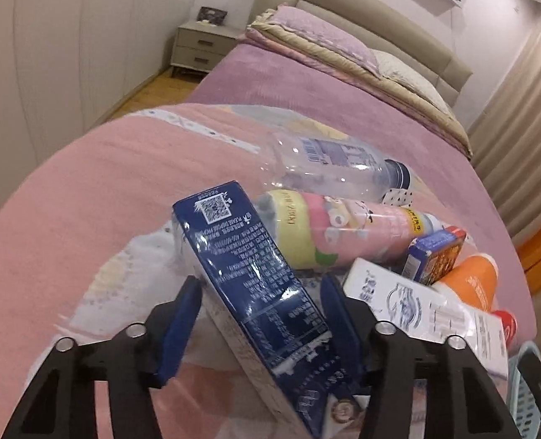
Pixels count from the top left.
depth of the spot at pixel (333, 85)
(A) 1104 millimetres
(B) 554 millimetres
(C) 2200 millimetres
(D) 278 millimetres
(A)
I want to know how far the spot at pixel (292, 65) is from the camera.
(A) 1091 millimetres
(B) 770 millimetres
(A)
Distance from the spot at pixel (144, 253) to the spot at pixel (248, 125)?
(A) 1064 millimetres
(B) 593 millimetres
(C) 184 millimetres
(D) 330 millimetres
(C)
How far from the camera would you say the spot at pixel (248, 125) is?
(A) 175 millimetres
(B) 274 millimetres
(B)
which is deeper the spot at pixel (73, 111) or the spot at pixel (251, 116)
(A) the spot at pixel (73, 111)
(B) the spot at pixel (251, 116)
(A)
